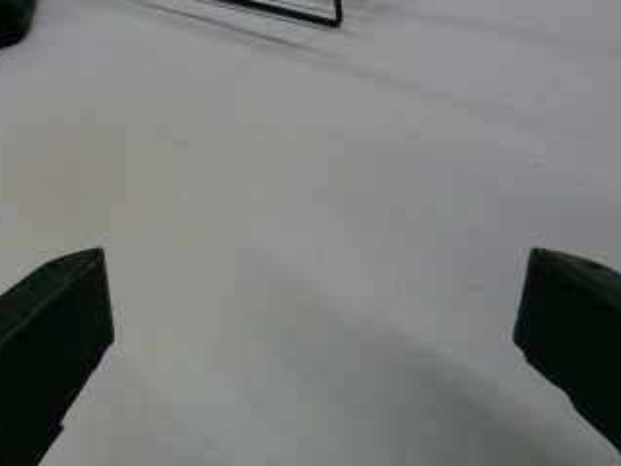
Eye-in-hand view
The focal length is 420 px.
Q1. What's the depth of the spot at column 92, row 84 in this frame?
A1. 10.6 inches

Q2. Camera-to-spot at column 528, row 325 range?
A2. 3.7 inches

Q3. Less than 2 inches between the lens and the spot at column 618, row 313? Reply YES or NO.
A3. NO

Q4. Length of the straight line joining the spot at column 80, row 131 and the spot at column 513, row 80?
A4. 9.3 inches

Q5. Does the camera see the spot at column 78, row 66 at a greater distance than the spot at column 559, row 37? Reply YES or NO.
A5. YES

